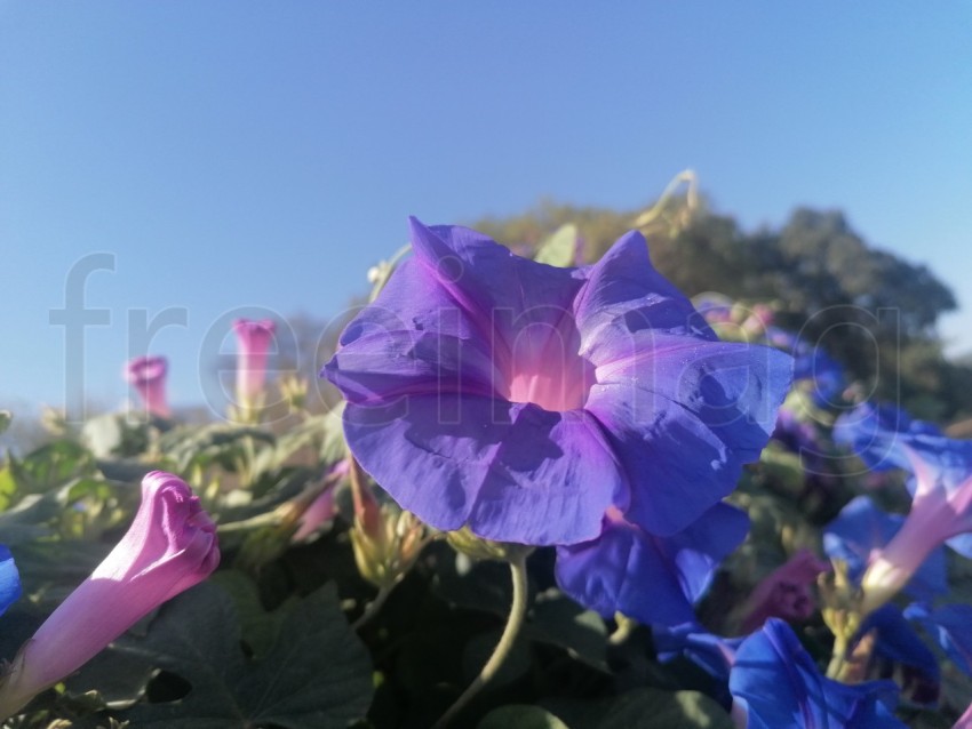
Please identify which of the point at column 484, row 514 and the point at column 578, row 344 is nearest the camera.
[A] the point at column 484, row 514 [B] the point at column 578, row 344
A
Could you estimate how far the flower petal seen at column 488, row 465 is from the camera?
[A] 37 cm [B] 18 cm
B
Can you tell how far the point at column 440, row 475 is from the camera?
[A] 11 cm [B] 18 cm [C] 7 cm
B
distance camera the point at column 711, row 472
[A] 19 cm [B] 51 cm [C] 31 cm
A
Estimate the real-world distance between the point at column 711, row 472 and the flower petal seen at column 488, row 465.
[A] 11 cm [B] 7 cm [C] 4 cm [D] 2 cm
C
